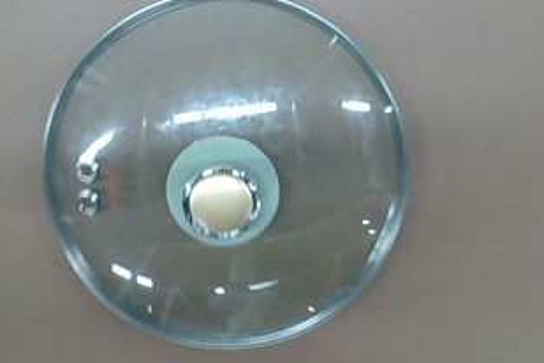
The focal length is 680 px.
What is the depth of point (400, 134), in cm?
44.6
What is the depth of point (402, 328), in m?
0.489
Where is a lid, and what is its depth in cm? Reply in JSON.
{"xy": [227, 154], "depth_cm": 43.2}
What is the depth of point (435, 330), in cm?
49.0
